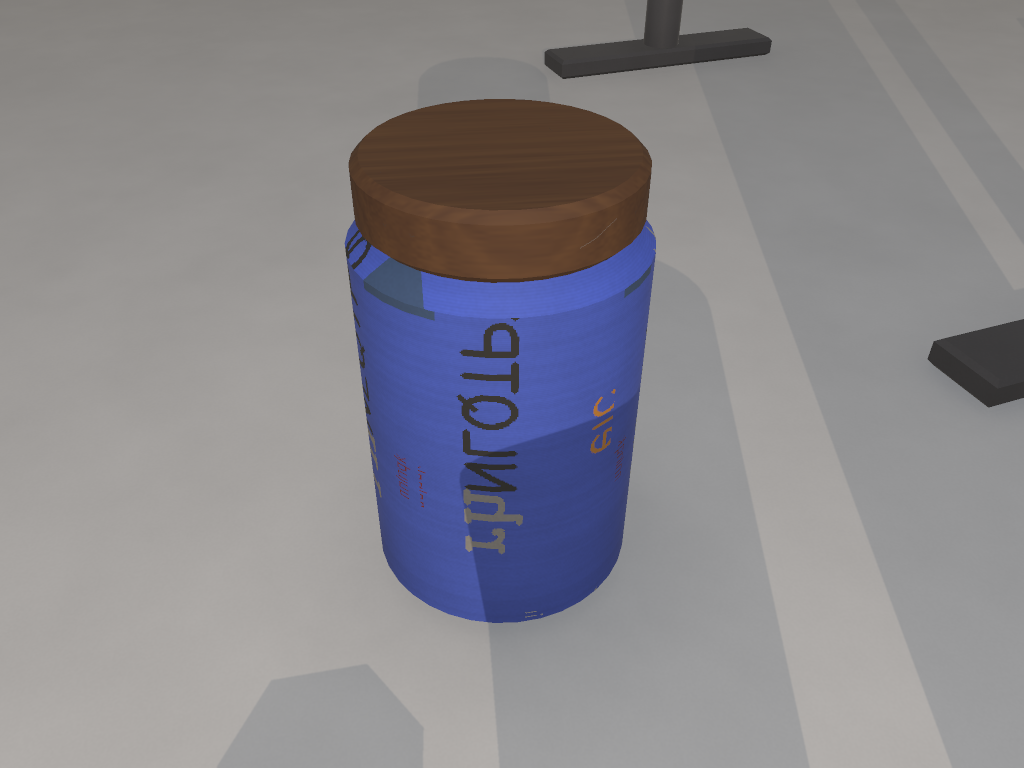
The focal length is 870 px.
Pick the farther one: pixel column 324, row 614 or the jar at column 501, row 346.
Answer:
pixel column 324, row 614
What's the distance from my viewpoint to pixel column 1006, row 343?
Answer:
310 mm
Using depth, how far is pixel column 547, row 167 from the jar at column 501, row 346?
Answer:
37 mm
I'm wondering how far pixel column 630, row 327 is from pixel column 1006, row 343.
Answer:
197 mm
